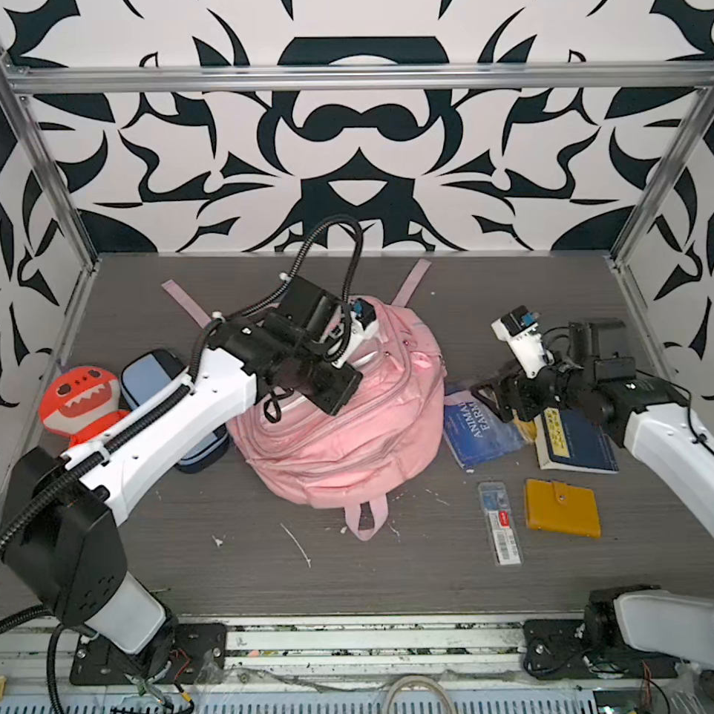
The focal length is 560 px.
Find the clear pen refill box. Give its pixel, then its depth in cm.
(499, 519), 85.5 cm
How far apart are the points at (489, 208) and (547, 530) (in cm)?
65.3
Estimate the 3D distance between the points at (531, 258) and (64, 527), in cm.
111.0
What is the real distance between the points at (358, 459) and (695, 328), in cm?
70.7
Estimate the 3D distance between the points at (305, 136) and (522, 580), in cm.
83.8
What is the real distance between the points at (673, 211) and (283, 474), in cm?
91.6
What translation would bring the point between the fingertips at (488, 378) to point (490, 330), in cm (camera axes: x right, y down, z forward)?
-1.6, -7.6, -6.9
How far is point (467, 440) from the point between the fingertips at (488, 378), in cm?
14.3
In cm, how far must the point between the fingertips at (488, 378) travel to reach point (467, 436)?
14.4
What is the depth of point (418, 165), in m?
1.12
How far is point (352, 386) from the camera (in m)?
0.72
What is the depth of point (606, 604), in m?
0.67
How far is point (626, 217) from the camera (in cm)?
121.7
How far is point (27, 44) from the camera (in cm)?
92.3
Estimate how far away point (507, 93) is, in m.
1.01
